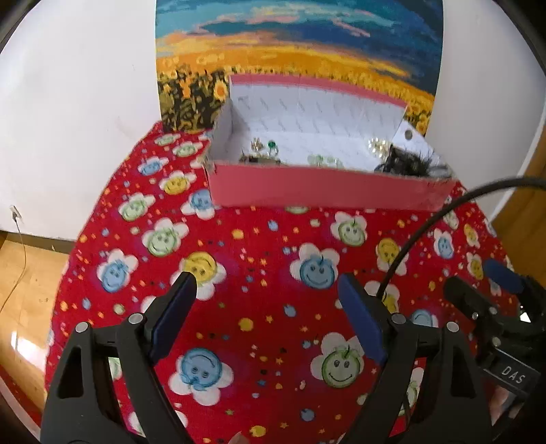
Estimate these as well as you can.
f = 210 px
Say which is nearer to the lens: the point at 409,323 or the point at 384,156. the point at 409,323
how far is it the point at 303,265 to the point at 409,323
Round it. 10 cm
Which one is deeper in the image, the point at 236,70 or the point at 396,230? the point at 236,70
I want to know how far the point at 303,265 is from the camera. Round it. 16 cm
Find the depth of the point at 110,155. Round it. 39 cm
